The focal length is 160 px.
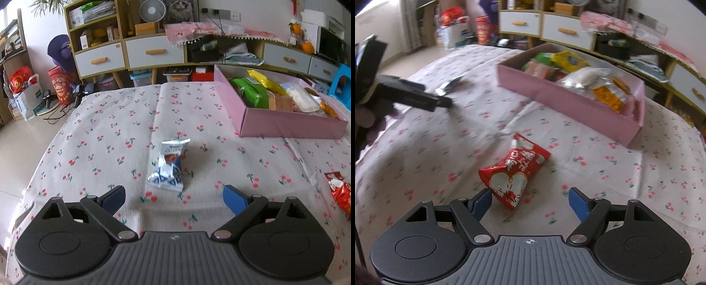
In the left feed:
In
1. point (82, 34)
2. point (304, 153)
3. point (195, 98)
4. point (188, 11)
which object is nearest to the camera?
point (304, 153)

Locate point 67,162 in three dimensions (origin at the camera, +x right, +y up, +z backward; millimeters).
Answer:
(-151, -19, -197)

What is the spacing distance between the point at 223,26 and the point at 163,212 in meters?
1.124

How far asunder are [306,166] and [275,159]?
2.04 inches

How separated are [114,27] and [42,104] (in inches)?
38.40

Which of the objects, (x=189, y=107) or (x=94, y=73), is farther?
(x=94, y=73)

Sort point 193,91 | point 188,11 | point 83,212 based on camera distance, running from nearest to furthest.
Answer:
point 83,212 → point 193,91 → point 188,11

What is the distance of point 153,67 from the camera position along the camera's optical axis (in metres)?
0.965

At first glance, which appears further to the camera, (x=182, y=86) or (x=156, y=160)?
(x=182, y=86)

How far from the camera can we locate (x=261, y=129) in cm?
19.7

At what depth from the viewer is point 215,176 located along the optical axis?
167mm

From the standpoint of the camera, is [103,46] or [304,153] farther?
[103,46]

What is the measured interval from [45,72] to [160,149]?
5.299 feet

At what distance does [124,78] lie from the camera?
1070 millimetres

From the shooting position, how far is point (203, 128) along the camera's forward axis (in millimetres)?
227

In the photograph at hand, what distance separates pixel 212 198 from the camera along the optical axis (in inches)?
5.90

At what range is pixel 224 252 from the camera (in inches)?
1.92

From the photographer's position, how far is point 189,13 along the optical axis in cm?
87.7

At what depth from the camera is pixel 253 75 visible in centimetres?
26.9

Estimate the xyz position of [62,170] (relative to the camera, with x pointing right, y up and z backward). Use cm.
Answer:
(-15.3, -3.0, -18.7)

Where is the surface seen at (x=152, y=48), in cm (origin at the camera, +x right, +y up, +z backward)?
(-13.1, 62.2, -87.1)

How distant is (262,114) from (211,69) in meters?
0.966

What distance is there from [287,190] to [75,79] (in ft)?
4.647
